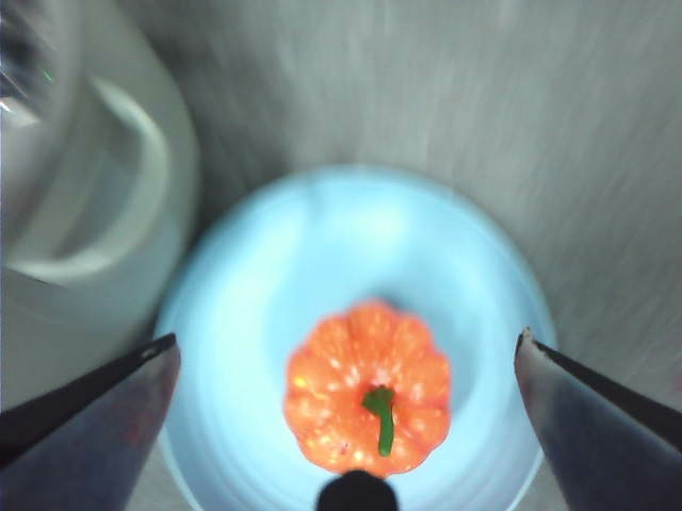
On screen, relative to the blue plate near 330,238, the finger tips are lower.
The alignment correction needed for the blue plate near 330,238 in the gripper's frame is 11 millimetres left and 21 millimetres down.
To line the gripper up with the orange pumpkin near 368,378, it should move 8 millimetres right and 52 millimetres down.
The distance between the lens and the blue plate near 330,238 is 281 millimetres.
